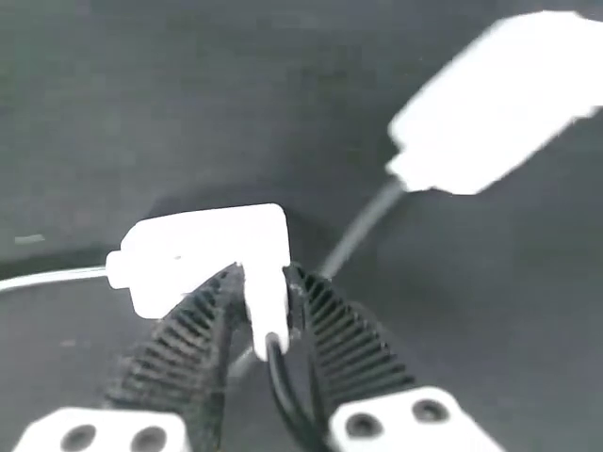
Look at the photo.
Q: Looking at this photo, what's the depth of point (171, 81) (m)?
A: 0.135 m.
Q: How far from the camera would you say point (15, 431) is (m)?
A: 0.172 m.
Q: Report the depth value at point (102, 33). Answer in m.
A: 0.130 m.
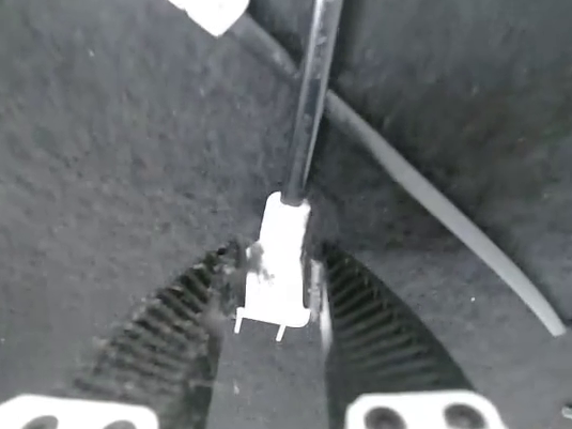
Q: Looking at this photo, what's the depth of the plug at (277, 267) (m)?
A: 0.118 m.
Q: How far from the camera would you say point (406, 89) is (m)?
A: 0.095 m.
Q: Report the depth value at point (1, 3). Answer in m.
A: 0.087 m.
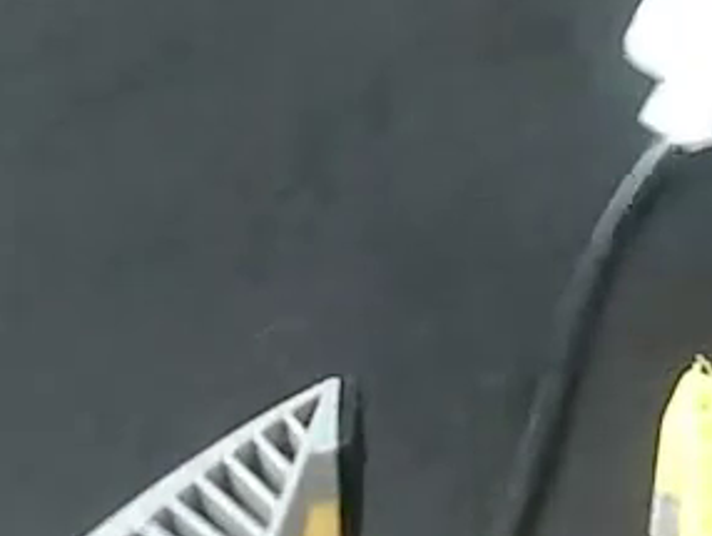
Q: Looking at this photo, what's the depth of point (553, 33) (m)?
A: 0.214 m.
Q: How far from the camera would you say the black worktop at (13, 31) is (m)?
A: 0.268 m.
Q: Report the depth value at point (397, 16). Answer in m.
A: 0.228 m.
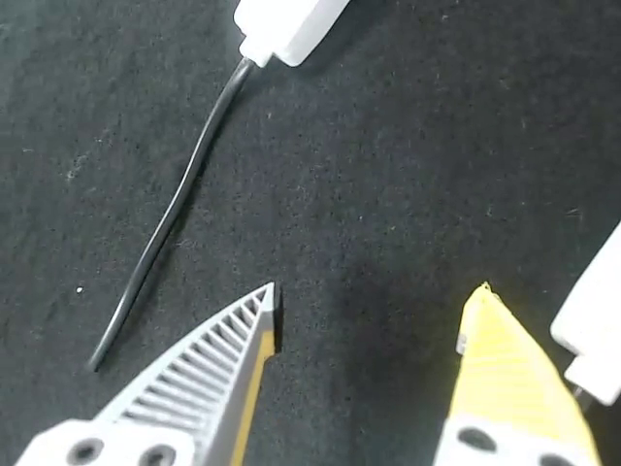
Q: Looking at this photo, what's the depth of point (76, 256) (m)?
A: 0.189 m.
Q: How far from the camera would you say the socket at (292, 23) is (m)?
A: 0.163 m.
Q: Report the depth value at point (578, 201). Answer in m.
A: 0.139 m.
